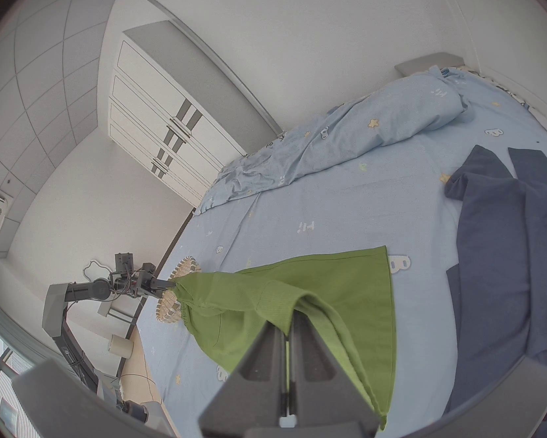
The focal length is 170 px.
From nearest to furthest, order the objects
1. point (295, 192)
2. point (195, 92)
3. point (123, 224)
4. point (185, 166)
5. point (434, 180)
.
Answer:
point (434, 180) < point (295, 192) < point (195, 92) < point (185, 166) < point (123, 224)

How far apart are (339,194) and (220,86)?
147.6cm

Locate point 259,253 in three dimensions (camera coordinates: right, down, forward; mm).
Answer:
(-40, 99, 482)

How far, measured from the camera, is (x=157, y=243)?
3.094 m

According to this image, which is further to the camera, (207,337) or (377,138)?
(377,138)

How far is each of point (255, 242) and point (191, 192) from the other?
6.572ft

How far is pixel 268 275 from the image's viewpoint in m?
0.380

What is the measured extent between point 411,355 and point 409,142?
474 mm

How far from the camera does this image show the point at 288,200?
1.828 feet

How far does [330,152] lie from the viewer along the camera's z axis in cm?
50.7

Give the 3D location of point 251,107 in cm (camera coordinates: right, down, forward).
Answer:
(-21.9, -105.7, 145.5)

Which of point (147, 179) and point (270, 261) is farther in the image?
point (147, 179)

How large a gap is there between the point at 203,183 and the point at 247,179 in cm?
130.9

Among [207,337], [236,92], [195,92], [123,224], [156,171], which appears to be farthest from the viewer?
[123,224]

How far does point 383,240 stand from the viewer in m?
0.269

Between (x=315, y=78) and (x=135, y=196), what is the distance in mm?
3503

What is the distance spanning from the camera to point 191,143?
143.5cm

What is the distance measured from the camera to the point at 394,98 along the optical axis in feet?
1.278

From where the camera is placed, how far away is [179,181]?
2.074m

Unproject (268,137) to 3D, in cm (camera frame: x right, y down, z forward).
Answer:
(-5.4, -77.0, 154.3)

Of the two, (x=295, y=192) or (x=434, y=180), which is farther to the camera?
(x=295, y=192)

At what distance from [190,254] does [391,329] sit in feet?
3.066

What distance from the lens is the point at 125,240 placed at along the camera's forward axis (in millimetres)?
2656
